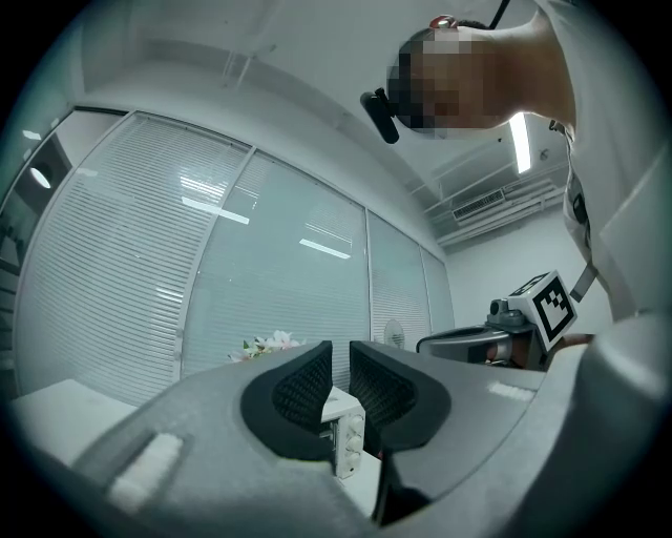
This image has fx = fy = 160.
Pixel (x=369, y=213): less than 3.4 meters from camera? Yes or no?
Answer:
yes
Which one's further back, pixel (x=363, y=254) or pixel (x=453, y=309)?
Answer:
pixel (x=453, y=309)
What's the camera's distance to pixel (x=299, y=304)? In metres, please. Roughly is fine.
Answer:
around 0.8 meters
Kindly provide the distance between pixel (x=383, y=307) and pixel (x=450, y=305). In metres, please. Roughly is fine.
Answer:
around 1.9 meters
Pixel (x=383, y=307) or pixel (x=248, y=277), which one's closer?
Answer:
pixel (x=248, y=277)
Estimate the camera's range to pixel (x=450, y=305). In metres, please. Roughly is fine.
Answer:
around 2.4 meters
